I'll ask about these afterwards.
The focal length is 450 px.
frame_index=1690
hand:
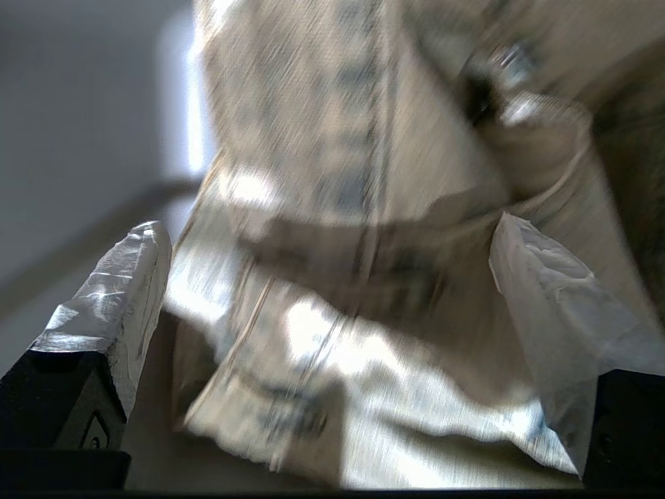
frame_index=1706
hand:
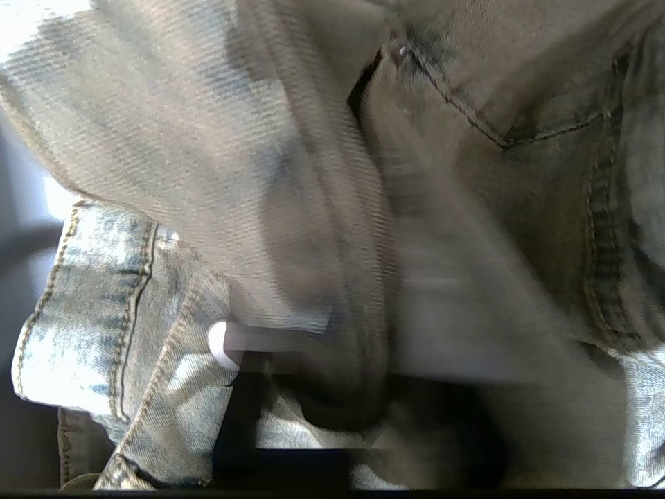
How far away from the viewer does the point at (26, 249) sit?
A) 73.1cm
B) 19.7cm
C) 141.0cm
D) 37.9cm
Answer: B
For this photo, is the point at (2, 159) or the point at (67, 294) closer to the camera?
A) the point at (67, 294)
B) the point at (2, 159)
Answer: A
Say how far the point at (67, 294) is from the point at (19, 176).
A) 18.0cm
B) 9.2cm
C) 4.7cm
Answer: B
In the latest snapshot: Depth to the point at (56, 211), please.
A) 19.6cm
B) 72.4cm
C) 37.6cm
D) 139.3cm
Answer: A
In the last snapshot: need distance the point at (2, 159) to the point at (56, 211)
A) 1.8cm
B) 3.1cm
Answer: B
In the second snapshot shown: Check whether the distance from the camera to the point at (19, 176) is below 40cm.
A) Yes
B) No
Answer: A
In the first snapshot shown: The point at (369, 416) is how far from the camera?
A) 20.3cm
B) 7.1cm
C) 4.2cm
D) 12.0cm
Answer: A
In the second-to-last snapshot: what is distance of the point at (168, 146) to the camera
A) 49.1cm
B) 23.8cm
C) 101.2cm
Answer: B
